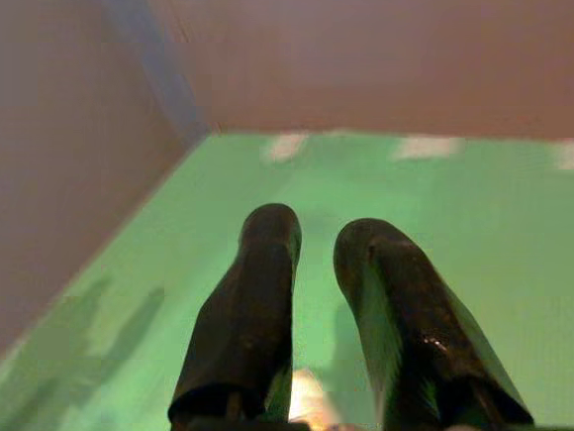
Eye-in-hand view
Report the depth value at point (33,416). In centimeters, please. Around 26.1 cm
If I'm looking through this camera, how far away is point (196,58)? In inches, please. Around 32.8 in
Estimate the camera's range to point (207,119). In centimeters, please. Around 91.4 cm
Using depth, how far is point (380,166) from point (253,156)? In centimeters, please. Around 14.2 cm
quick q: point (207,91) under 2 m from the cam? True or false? True
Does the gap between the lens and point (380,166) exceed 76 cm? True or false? False
